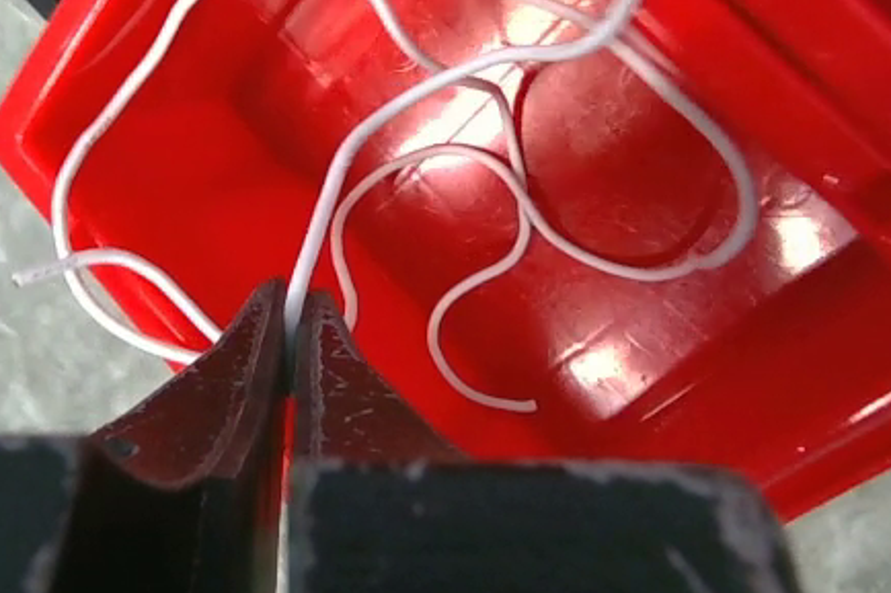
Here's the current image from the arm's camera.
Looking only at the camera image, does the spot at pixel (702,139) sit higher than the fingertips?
yes
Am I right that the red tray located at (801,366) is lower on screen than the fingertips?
yes
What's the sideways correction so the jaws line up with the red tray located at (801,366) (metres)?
right by 0.104 m
